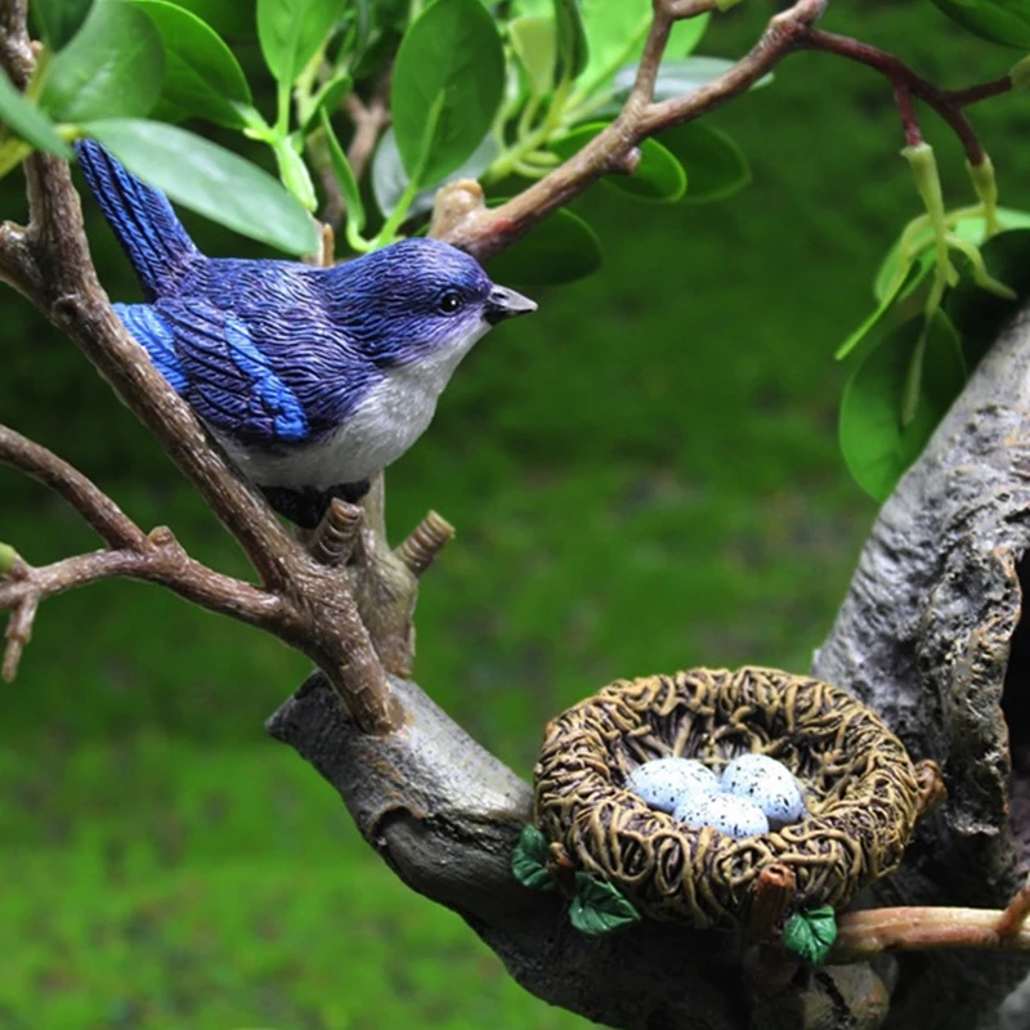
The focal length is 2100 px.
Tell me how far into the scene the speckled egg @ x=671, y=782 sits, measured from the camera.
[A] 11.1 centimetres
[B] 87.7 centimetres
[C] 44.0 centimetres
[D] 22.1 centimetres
C
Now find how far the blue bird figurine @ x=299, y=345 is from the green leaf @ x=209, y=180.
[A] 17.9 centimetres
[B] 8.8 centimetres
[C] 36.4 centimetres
B
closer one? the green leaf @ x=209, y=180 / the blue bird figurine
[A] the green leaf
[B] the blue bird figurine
A
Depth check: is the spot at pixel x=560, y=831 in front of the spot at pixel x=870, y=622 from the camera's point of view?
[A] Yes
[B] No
A
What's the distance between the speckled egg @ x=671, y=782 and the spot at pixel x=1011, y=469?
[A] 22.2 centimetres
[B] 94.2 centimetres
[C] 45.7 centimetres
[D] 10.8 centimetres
D
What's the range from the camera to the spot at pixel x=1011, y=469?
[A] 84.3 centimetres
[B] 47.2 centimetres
B
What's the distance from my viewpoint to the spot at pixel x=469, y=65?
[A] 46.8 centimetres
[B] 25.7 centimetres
A
